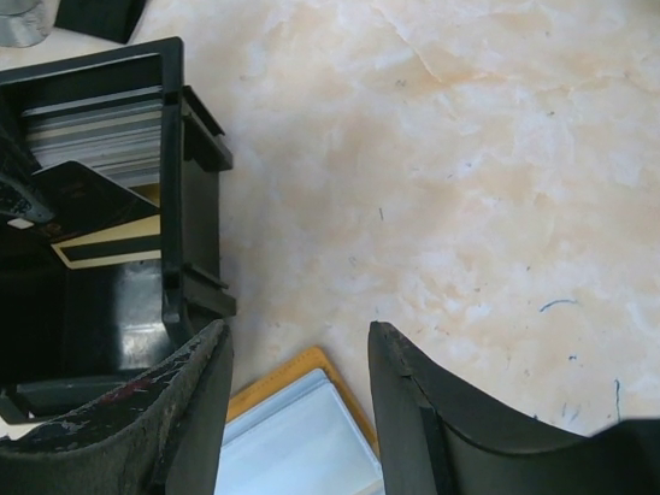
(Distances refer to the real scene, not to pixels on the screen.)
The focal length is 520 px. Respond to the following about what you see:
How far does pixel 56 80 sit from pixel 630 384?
1.075 feet

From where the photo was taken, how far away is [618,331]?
0.262 metres

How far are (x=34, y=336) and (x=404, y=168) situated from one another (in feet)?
0.747

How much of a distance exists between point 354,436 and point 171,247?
0.128m

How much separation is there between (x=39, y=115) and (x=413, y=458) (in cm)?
28.7

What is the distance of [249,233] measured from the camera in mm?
306

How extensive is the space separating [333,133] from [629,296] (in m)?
0.183

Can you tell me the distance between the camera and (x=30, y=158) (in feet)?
0.702

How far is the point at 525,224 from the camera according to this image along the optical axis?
11.13 inches

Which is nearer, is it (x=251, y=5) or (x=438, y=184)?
(x=438, y=184)

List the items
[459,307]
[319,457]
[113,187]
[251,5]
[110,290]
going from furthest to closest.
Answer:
[251,5] > [110,290] > [459,307] > [319,457] > [113,187]

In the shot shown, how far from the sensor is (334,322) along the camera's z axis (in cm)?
28.5

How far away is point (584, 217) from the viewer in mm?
279

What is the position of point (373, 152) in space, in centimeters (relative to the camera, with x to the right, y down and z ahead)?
(2.5, -5.6, 30.7)

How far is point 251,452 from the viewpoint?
0.860 ft

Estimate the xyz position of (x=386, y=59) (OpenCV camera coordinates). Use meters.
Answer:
(0.034, -0.115, 0.322)

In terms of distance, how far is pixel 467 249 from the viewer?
0.932ft

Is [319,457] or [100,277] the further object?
[100,277]

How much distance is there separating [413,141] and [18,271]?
0.231 metres

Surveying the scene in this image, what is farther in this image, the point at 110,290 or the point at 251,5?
the point at 251,5

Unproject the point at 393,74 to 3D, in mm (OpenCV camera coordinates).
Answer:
(38, -105, 319)

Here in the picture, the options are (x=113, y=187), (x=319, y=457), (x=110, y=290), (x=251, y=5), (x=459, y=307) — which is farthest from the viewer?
(x=251, y=5)

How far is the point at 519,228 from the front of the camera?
28.3cm
